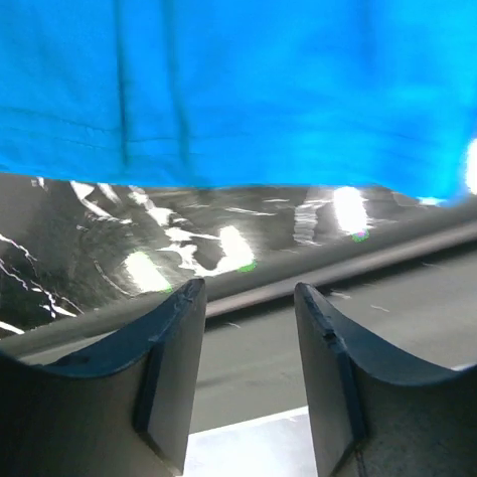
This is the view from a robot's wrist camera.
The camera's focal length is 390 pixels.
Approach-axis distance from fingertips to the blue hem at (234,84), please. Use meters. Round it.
0.04 meters.
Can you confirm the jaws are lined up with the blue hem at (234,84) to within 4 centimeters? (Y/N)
N.
